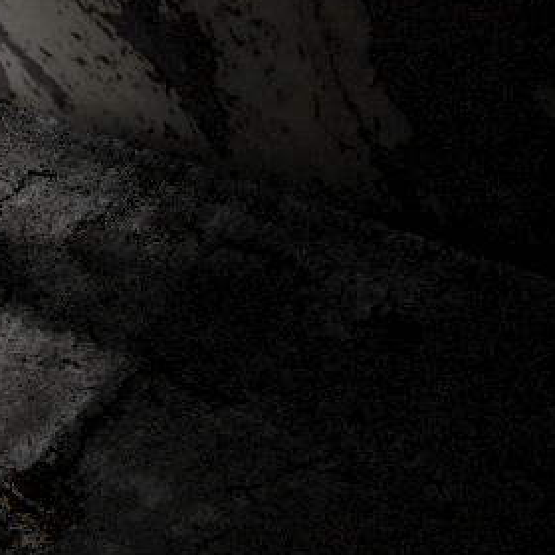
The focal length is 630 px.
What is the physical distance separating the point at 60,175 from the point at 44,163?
299 mm

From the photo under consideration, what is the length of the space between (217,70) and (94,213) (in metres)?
2.01

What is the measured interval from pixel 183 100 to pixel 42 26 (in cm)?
133

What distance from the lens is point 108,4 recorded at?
4.70m

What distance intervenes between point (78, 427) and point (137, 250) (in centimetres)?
158

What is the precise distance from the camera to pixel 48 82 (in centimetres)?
627

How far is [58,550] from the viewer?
13.6ft

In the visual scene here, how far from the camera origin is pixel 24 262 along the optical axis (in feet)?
19.1

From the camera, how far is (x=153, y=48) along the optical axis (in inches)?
189

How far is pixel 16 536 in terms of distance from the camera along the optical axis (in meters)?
4.30

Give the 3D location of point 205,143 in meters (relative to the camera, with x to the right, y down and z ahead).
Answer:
(-0.58, -1.05, 5.48)

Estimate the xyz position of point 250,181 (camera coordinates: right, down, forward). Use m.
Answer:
(-0.22, -0.77, 5.55)

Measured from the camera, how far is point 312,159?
474 centimetres

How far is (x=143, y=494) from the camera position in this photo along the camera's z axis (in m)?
4.19

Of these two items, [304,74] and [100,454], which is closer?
[304,74]

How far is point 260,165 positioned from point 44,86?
2475mm

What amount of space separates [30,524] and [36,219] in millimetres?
2885

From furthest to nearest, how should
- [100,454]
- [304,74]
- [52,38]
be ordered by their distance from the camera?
1. [52,38]
2. [100,454]
3. [304,74]

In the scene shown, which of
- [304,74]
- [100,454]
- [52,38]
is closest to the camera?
[304,74]

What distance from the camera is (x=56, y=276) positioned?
5616 mm

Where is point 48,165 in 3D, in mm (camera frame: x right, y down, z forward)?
(-2185, -1019, 6501)
